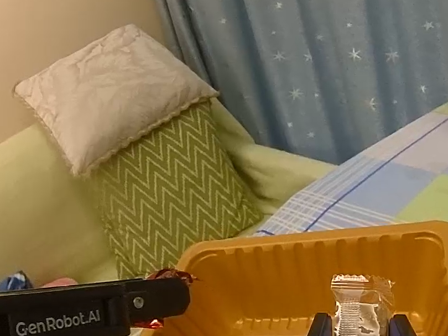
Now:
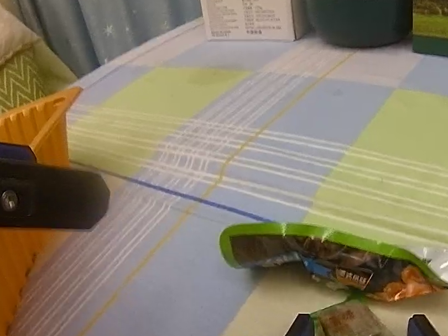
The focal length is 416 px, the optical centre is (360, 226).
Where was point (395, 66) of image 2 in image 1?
out of view
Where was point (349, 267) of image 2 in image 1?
out of view
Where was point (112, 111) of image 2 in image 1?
hidden
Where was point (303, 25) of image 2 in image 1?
out of view
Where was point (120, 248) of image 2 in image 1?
out of view
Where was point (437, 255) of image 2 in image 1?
out of view
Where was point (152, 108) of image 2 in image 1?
out of view
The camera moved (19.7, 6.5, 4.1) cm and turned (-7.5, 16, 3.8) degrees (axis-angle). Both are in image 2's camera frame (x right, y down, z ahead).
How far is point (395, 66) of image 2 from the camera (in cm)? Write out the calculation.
Same point in image 1: out of view, so can't triangulate
Depth ≈ 37.1 cm
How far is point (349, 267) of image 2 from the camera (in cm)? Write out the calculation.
Same point in image 1: out of view, so can't triangulate
Depth ≈ 17.5 cm
